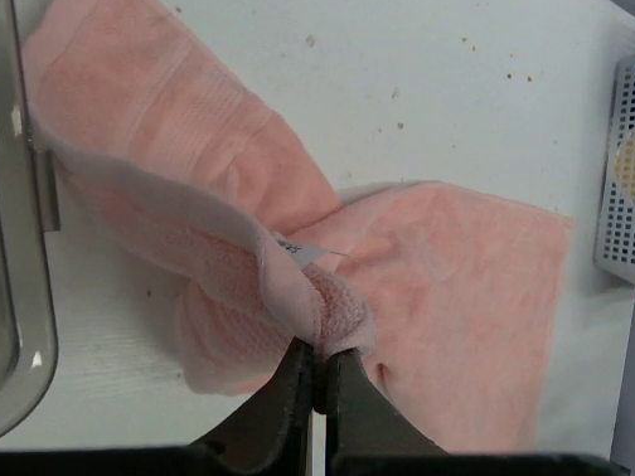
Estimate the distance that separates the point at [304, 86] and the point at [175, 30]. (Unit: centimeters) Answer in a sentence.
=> The straight-line distance between the point at [304, 86] and the point at [175, 30] is 9.8cm.
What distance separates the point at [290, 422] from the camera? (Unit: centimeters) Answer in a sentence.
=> The photo places the point at [290, 422] at a depth of 8.3cm.
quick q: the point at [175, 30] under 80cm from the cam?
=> Yes
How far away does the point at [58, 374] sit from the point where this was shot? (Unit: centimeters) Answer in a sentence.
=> From where the picture was taken, the point at [58, 374] is about 30.7cm away.
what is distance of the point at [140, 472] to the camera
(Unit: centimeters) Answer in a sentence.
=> Looking through the camera, the point at [140, 472] is about 3.3cm away.
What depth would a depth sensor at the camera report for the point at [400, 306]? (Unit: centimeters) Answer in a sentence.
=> The depth of the point at [400, 306] is 44.4cm.
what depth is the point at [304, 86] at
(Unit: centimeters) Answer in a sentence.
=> The camera sees the point at [304, 86] at a depth of 37.6cm.
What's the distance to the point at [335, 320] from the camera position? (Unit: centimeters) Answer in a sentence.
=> The camera is separated from the point at [335, 320] by 14.4cm.
